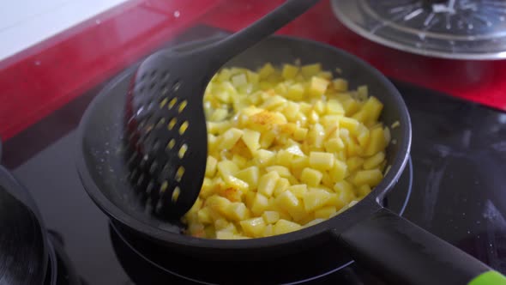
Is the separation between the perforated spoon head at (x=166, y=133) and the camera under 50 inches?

yep

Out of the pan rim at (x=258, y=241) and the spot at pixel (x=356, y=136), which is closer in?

pan rim at (x=258, y=241)

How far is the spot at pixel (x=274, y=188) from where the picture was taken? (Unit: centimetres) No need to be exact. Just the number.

56

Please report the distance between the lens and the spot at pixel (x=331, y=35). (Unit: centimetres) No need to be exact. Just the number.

80

